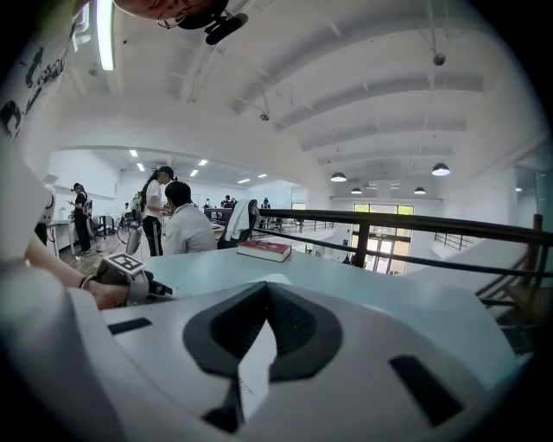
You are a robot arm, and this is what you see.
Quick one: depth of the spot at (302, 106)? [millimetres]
Maybe 2685 millimetres.
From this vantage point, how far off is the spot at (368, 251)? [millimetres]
Around 682 millimetres.
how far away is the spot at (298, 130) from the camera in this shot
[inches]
Somewhere near 146.0 inches.
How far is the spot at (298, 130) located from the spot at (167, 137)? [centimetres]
roughly 370.8 centimetres
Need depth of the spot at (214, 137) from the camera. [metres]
That's 2.779 metres.
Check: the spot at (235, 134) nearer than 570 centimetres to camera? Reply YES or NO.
YES
